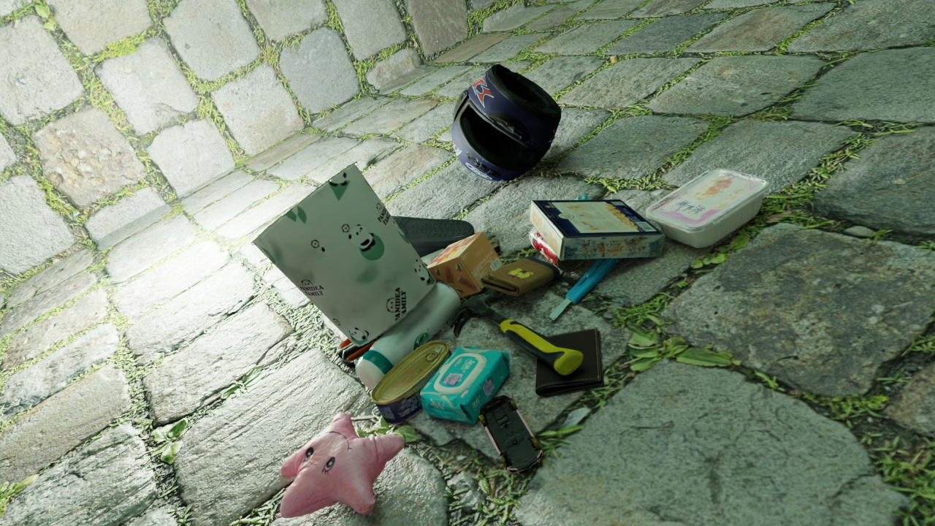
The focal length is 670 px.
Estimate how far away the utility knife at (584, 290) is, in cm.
112.1
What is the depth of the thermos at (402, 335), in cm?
114.2
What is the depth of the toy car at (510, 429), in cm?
87.8
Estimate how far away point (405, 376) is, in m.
1.014
